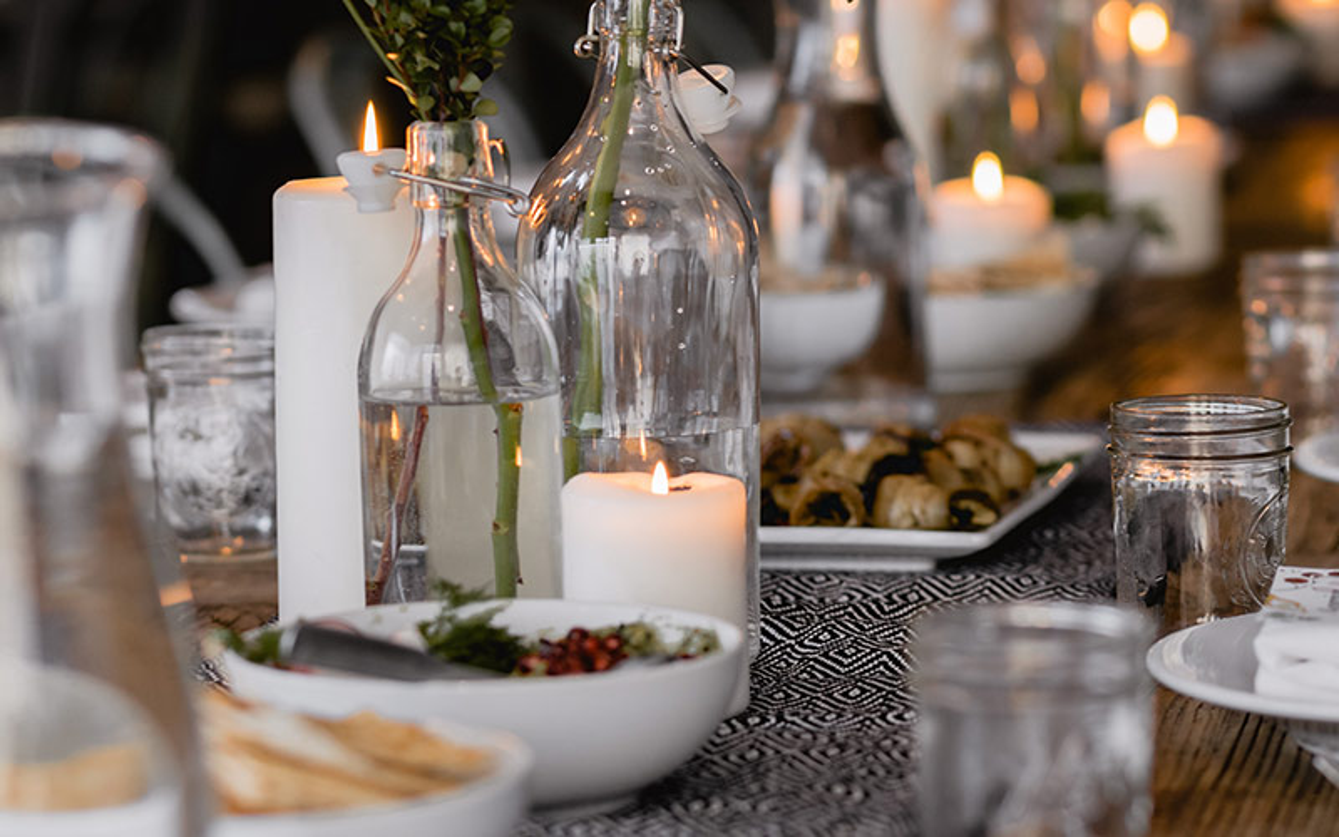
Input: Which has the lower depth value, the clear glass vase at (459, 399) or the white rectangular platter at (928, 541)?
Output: Closer: the clear glass vase
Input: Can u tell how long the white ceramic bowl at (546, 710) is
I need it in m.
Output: Approximately 0.18 m.
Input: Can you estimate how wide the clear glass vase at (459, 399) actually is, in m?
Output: Maybe 0.08 m.
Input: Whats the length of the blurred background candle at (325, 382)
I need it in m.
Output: Around 0.20 m long.
